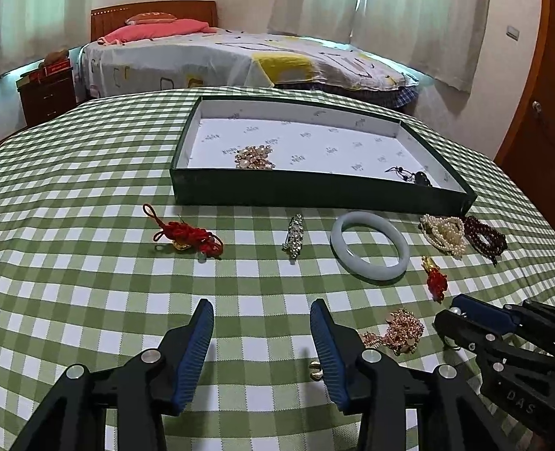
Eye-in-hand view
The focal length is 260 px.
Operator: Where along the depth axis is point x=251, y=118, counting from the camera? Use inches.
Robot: 14 inches.
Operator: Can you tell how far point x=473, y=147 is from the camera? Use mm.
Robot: 1364 millimeters.
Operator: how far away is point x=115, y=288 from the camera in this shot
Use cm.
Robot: 14 centimeters.
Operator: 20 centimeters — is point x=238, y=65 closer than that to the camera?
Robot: No.
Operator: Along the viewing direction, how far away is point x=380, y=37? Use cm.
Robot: 135 centimeters.
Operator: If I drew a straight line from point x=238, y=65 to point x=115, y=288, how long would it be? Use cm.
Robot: 61 centimeters.
